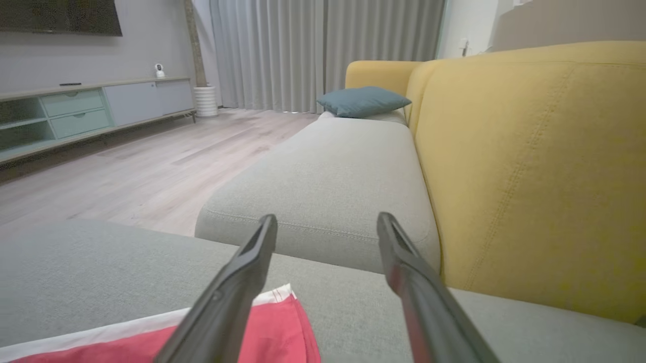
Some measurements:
Based on this photo, what's the distance between the teal pillow @ (363,100) and the low cabinet @ (75,111)? Tell me briefly.
The 3D distance between the teal pillow @ (363,100) and the low cabinet @ (75,111) comes to 2.06 m.
how far is it point (502,58) to point (451,199)
Tell me briefly.
The distance separating point (502,58) and point (451,199) is roughly 0.31 m.
Tell me if point (451,199) is beyond 1 m from the camera. Reply YES or NO.
NO
